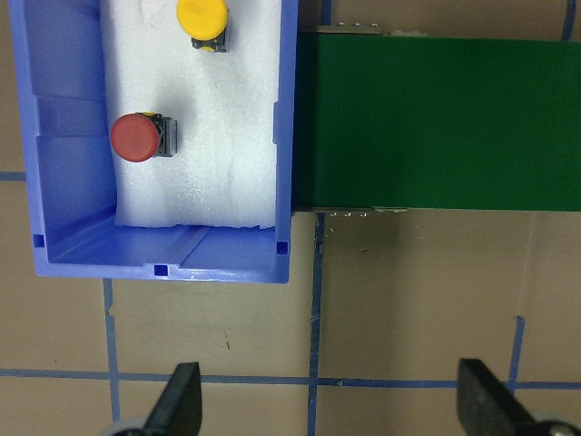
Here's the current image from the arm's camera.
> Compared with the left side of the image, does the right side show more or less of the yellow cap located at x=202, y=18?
less
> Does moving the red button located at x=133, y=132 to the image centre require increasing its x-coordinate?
yes
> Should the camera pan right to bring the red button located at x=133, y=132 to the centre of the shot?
no
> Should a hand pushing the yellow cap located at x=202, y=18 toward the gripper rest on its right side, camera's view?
no
